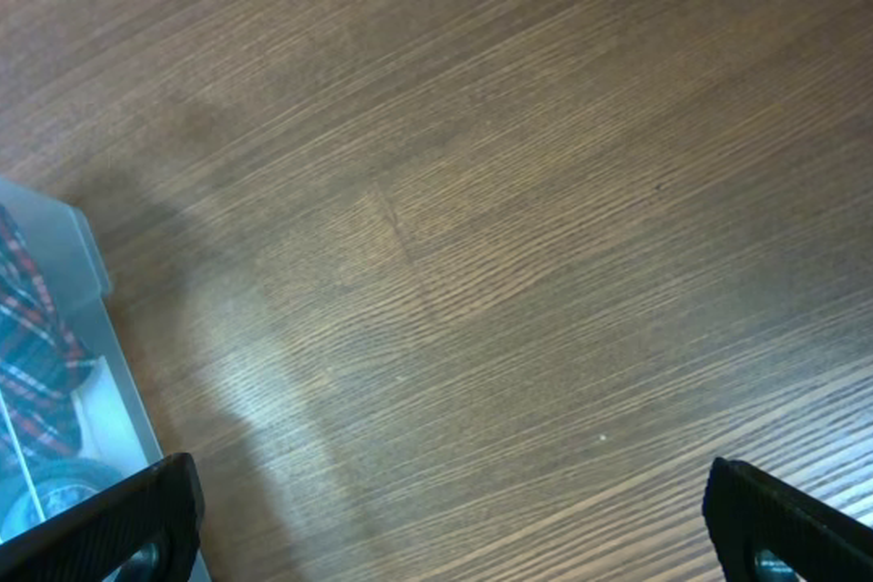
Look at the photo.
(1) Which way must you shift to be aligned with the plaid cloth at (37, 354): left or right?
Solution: left
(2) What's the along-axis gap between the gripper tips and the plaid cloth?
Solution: ~0.164 meters
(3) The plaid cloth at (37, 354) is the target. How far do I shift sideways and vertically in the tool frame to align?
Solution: 0.229 meters left, then 0.076 meters down
